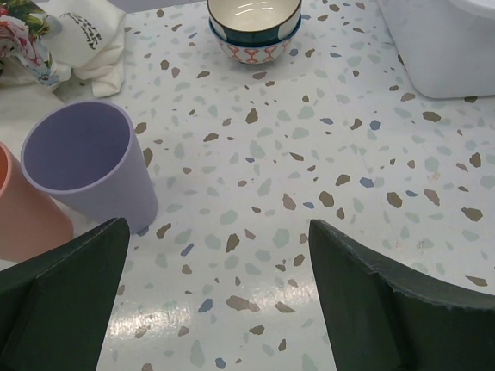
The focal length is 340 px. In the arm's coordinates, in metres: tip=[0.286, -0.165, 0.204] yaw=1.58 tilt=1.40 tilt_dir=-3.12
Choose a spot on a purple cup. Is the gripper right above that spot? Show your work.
Purple cup: at (82, 157)
Going straight down, the gripper lands at: (240, 307)
Error right in the picture ≈ -0.142 m
Error up in the picture ≈ 0.119 m
Picture right, in the arm's axes = (cos(yaw), sin(yaw)) = (cos(1.58), sin(1.58)) = (-0.009, 1.000)
Picture up, in the arm's axes = (-sin(yaw), cos(yaw)) = (-1.000, -0.009)
Move = error right × picture right + error up × picture up = -0.142 × (-0.009, 1.000) + 0.119 × (-1.000, -0.009) = (-0.118, -0.143) m
Goal = tip + move = (0.286, -0.165) + (-0.118, -0.143) = (0.168, -0.308) m
Distance to move = √((-0.118)² + (-0.143)²) = 0.185 m
Lined up (within 0.02 m)? 0.185 ≥ 0.02, so no
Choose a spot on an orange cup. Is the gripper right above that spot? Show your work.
Orange cup: at (9, 221)
Going straight down, the gripper lands at: (240, 307)
Error right in the picture ≈ -0.170 m
Error up in the picture ≈ 0.046 m
Picture right, in the arm's axes = (cos(yaw), sin(yaw)) = (cos(1.58), sin(1.58)) = (-0.009, 1.000)
Picture up, in the arm's axes = (-sin(yaw), cos(yaw)) = (-1.000, -0.009)
Move = error right × picture right + error up × picture up = -0.170 × (-0.009, 1.000) + 0.046 × (-1.000, -0.009) = (-0.044, -0.170) m
Goal = tip + move = (0.286, -0.165) + (-0.044, -0.170) = (0.242, -0.335) m
Distance to move = √((-0.044)² + (-0.170)²) = 0.176 m
Lined up (within 0.02 m)? 0.176 ≥ 0.02, so no
